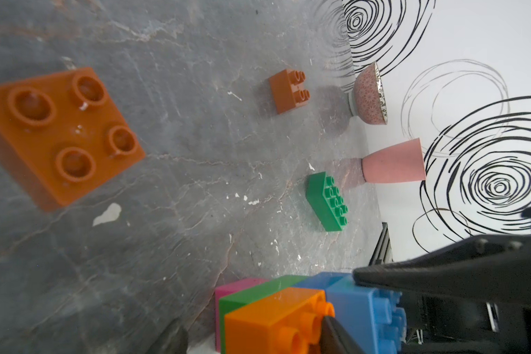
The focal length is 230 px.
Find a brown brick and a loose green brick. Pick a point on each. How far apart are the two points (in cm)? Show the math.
Brown brick: pixel (53, 134), depth ≈ 6.6 cm
Loose green brick: pixel (324, 201), depth ≈ 24.3 cm
Difference in the image plane ≈ 13.5 cm
Depth difference = 24.3 - 6.6 = 17.7 cm
Straight-line distance = sqrt(difference in the image plane^2 + depth difference^2) = sqrt(13.5^2 + 17.7^2) = 22.3 cm
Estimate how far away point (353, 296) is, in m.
0.102
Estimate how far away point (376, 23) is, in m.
0.591
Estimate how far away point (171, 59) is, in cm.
12.7
